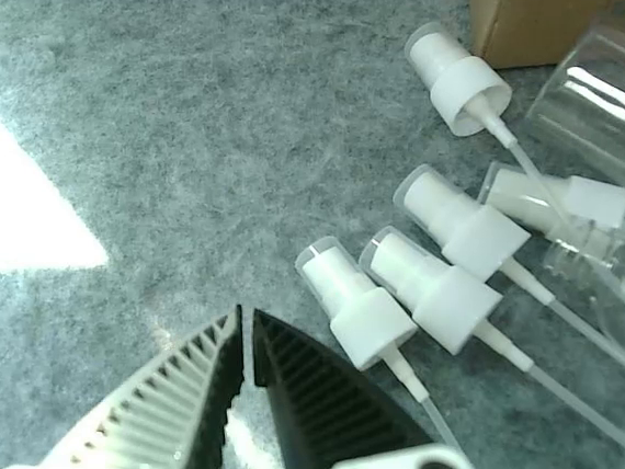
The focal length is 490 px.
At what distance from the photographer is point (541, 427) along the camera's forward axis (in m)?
0.137

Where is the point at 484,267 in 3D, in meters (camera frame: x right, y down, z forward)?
(0.047, 0.009, 0.136)

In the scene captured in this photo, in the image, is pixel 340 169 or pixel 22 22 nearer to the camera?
pixel 340 169

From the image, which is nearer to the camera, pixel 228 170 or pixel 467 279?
pixel 467 279

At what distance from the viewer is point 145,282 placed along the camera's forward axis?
0.167 meters

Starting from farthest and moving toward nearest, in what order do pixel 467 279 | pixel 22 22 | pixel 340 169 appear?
pixel 22 22, pixel 340 169, pixel 467 279

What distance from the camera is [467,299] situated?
0.133 metres

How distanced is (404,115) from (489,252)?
2.32 inches

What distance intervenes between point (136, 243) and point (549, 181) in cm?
13.3

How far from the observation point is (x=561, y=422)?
137 millimetres

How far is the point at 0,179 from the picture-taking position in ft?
0.623

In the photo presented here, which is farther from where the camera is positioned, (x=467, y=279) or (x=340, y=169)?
(x=340, y=169)

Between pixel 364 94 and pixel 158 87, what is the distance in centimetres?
7.9

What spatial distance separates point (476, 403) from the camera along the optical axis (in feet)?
0.463

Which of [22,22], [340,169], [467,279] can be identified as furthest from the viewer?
[22,22]

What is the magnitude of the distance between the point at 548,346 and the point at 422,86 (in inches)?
3.65

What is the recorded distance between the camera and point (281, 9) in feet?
0.631

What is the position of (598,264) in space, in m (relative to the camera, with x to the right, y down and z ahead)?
(0.083, 0.009, 0.146)

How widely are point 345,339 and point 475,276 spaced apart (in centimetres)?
4.0

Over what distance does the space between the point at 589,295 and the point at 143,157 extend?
154 millimetres

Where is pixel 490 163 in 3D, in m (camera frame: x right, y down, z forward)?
(0.055, -0.022, 0.157)

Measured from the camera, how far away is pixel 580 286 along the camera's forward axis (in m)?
0.146

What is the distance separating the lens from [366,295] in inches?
5.52
